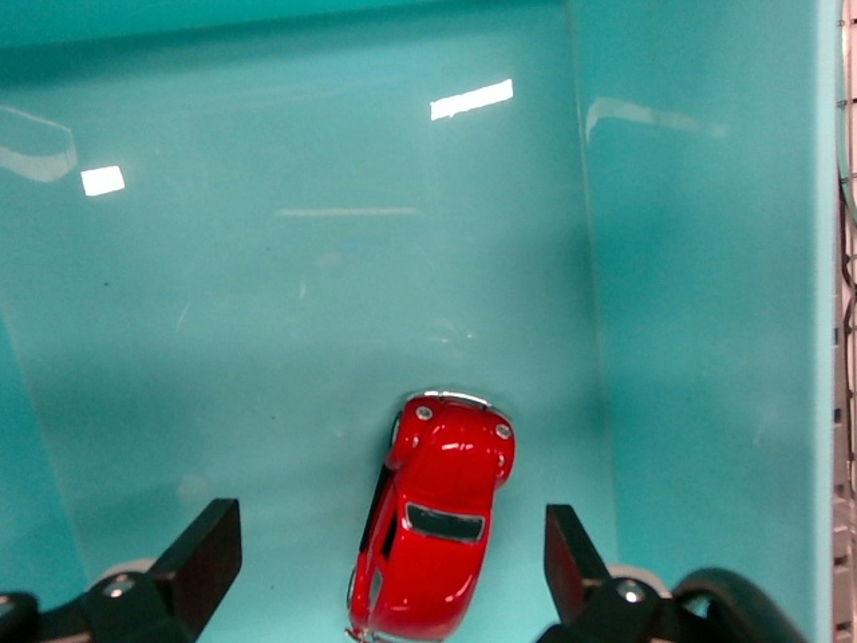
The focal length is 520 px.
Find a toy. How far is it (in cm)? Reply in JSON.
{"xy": [437, 516], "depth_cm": 18.4}
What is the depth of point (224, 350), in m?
0.194
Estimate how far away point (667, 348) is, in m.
0.172
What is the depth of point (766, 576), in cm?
14.5
